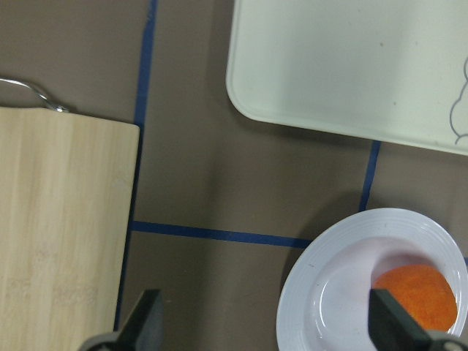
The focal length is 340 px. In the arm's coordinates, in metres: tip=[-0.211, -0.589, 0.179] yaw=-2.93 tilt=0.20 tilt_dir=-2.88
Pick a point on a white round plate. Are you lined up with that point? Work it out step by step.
White round plate: pixel (324, 303)
Going straight down, the gripper lands at: (214, 217)
Offset right in the picture ≈ 0.115 m
Offset up in the picture ≈ -0.101 m
Picture right, in the arm's axes = (cos(yaw), sin(yaw)) = (cos(-2.93), sin(-2.93)) = (-0.978, -0.210)
Picture up, in the arm's axes = (-sin(yaw), cos(yaw)) = (0.210, -0.978)
Move = offset right * picture right + offset up * picture up = 0.115 * (-0.978, -0.210) + (-0.101) * (0.210, -0.978) = (-0.134, 0.075) m
Goal = tip + move = (-0.211, -0.589) + (-0.134, 0.075) = (-0.345, -0.514) m
Distance to move = sqrt((-0.134)^2 + 0.075^2) = 0.154 m
Lined up (within 0.02 m)? 0.154 >= 0.02, so no
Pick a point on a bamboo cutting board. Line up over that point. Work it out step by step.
Bamboo cutting board: pixel (67, 164)
Going straight down, the gripper lands at: (214, 217)
Offset right in the picture ≈ -0.128 m
Offset up in the picture ≈ 0.057 m
Picture right, in the arm's axes = (cos(yaw), sin(yaw)) = (cos(-2.93), sin(-2.93)) = (-0.978, -0.210)
Picture up, in the arm's axes = (-sin(yaw), cos(yaw)) = (0.210, -0.978)
Move = offset right * picture right + offset up * picture up = -0.128 * (-0.978, -0.210) + 0.057 * (0.210, -0.978) = (0.137, -0.029) m
Goal = tip + move = (-0.211, -0.589) + (0.137, -0.029) = (-0.074, -0.618) m
Distance to move = sqrt(0.137^2 + (-0.029)^2) = 0.140 m
Lined up before moving (within 0.02 m)? 0.140 >= 0.02, so no
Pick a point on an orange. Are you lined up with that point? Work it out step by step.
Orange: pixel (418, 287)
Going straight down, the gripper lands at: (214, 217)
Offset right in the picture ≈ 0.197 m
Offset up in the picture ≈ -0.074 m
Picture right, in the arm's axes = (cos(yaw), sin(yaw)) = (cos(-2.93), sin(-2.93)) = (-0.978, -0.210)
Picture up, in the arm's axes = (-sin(yaw), cos(yaw)) = (0.210, -0.978)
Move = offset right * picture right + offset up * picture up = 0.197 * (-0.978, -0.210) + (-0.074) * (0.210, -0.978) = (-0.208, 0.031) m
Goal = tip + move = (-0.211, -0.589) + (-0.208, 0.031) = (-0.419, -0.558) m
Distance to move = sqrt((-0.208)^2 + 0.031^2) = 0.210 m
Lined up (within 0.02 m)? 0.210 >= 0.02, so no
